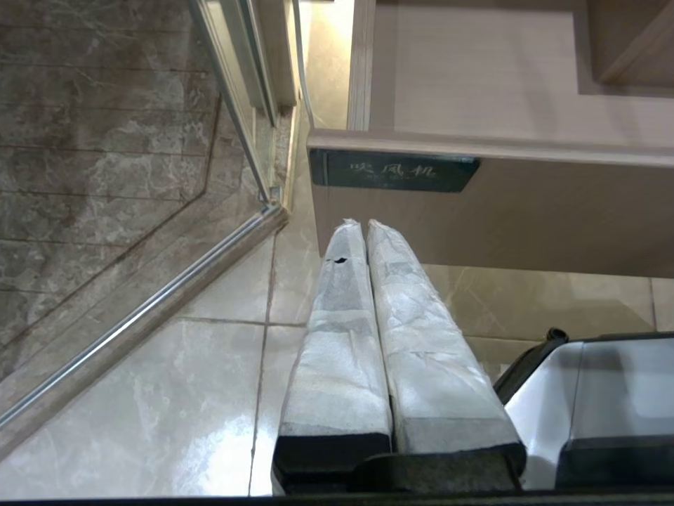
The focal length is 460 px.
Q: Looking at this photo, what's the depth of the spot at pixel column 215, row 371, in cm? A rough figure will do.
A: 58cm
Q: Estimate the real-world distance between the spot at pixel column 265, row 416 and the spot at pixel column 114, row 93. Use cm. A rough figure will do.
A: 52cm
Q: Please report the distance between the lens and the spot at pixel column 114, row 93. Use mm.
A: 676mm
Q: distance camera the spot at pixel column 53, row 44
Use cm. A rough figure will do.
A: 69cm
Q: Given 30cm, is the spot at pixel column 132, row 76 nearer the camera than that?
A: no
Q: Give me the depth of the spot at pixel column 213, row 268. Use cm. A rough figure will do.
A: 60cm
